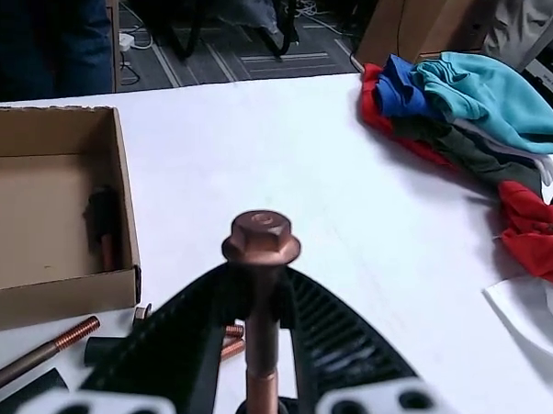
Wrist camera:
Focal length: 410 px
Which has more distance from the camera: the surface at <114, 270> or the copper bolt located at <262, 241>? The surface at <114, 270>
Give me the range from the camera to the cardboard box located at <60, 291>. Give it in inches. 10.8 in
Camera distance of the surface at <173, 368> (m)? 0.086 m
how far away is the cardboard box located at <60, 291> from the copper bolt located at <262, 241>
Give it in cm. 21.3 cm
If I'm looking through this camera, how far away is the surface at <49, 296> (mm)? 274 mm
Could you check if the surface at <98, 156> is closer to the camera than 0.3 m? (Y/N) N
